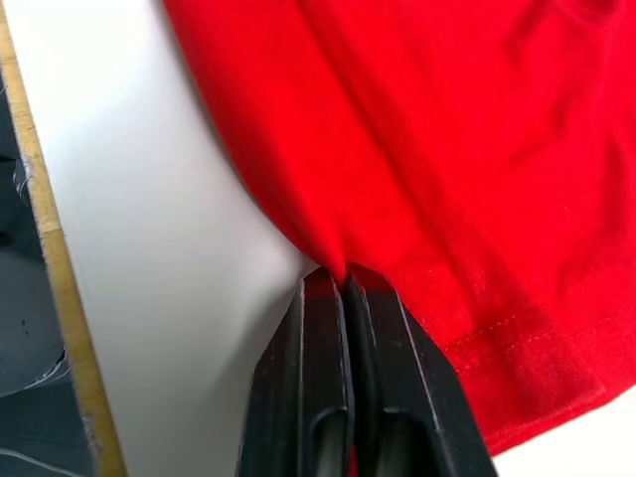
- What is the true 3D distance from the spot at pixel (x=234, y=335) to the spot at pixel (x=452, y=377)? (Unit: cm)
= 5.1
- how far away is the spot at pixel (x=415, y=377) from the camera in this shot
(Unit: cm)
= 6.1
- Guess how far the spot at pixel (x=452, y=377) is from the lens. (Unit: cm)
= 6.2
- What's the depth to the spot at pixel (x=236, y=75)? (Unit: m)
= 0.105
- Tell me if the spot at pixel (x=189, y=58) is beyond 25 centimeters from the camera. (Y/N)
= N
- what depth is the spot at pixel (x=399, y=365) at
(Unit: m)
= 0.062
